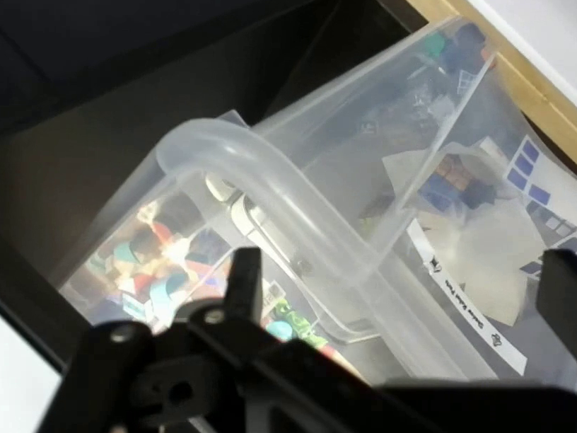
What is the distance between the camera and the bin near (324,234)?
Somewhere near 17.9 cm.
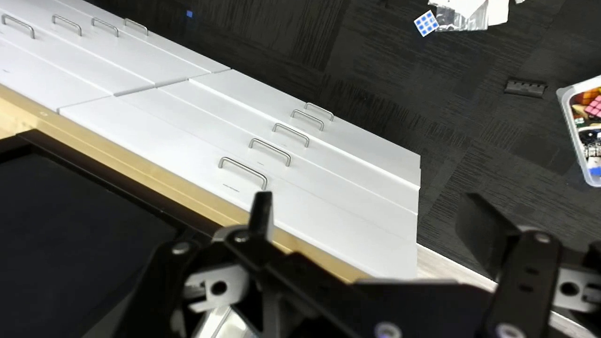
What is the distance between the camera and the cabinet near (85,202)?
Somewhere near 57.5 cm.
